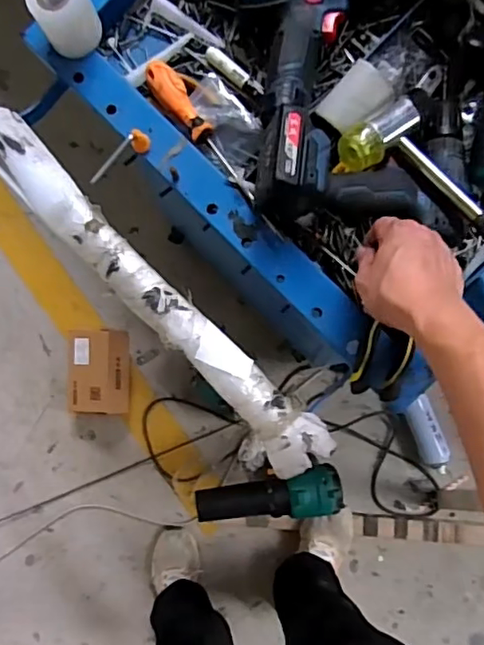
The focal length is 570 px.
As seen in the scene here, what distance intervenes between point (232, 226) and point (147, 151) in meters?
0.124

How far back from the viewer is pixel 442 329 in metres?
0.448

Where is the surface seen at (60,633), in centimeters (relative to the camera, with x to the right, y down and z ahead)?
(-44.6, 76.7, 132.5)

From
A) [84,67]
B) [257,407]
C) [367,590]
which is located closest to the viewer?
[257,407]

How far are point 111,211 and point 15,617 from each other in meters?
1.014

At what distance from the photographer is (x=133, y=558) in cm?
129.7

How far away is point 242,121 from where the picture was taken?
0.636 meters

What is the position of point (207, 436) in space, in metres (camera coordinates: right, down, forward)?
(-0.083, 0.275, 1.342)

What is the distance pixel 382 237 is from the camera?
1.715ft

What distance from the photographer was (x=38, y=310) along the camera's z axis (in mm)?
1388

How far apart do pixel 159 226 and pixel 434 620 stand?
1115 mm

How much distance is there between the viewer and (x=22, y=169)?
0.568 meters

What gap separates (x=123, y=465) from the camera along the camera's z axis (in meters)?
1.333

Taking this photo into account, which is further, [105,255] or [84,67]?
[84,67]

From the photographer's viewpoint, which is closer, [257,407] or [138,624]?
[257,407]

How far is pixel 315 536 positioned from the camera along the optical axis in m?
1.242

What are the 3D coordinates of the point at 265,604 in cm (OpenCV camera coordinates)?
(5.5, 66.1, 129.3)

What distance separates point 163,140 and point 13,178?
6.44 inches

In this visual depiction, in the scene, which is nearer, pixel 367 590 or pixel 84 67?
pixel 84 67

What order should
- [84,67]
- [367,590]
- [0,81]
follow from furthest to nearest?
[0,81] > [367,590] > [84,67]

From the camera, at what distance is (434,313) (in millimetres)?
457

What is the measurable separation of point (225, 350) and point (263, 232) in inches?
5.54

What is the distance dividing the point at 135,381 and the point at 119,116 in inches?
32.53
